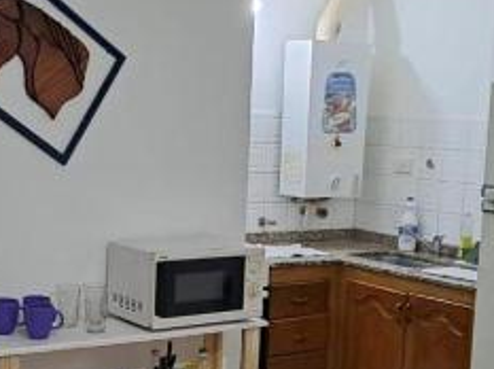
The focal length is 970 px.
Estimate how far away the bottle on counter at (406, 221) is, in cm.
431.6
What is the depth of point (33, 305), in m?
2.67
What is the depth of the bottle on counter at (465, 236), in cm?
409.0
